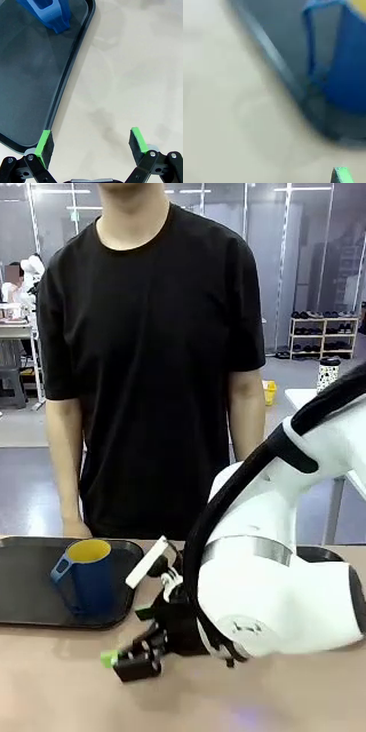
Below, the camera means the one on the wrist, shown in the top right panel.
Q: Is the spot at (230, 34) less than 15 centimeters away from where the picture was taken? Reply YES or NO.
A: NO.
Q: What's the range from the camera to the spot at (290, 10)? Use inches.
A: About 15 inches.
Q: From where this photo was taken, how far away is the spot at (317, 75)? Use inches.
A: About 12 inches.
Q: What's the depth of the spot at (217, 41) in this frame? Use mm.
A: About 331 millimeters.
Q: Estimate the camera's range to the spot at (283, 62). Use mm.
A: About 315 millimeters.
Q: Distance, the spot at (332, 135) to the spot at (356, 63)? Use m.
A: About 0.07 meters.
